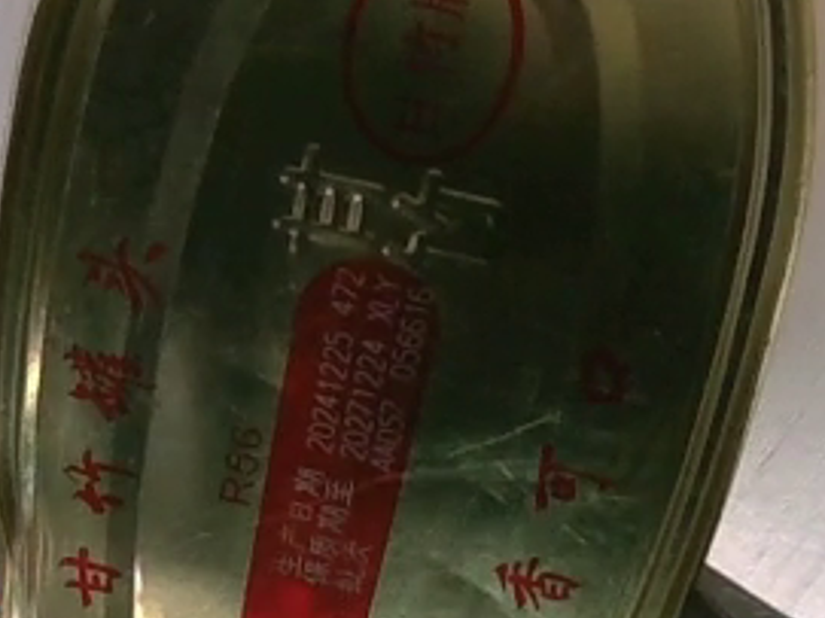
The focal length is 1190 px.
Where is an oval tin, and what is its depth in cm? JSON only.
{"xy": [412, 135], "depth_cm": 10.6}
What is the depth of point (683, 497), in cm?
11.4
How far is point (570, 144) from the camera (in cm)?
10.5
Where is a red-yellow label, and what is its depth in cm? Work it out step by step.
Position in the image: (363, 321)
Edge pixels: (272, 454), (404, 478)
Span in the image = √((404 − 272)² + (478 − 454)²) = 134 px
True span ≈ 1.3 cm
Depth = focal length × true span ÷ span in the image = 1190 × 1.3 ÷ 134 = 11.5 cm
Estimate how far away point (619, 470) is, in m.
0.114
